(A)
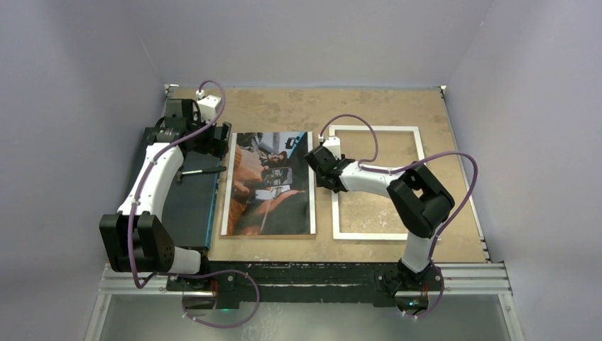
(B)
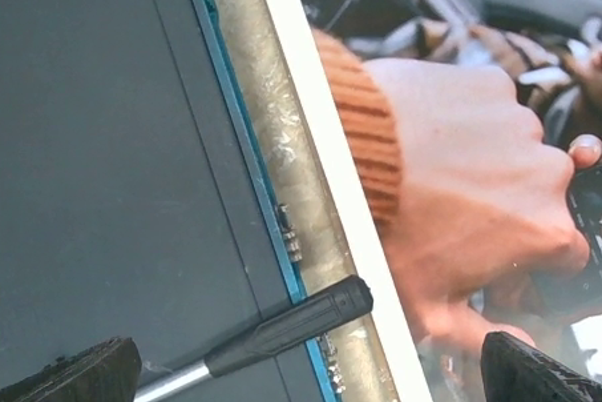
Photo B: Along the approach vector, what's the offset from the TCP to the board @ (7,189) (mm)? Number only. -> 115
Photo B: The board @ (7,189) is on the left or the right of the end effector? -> left
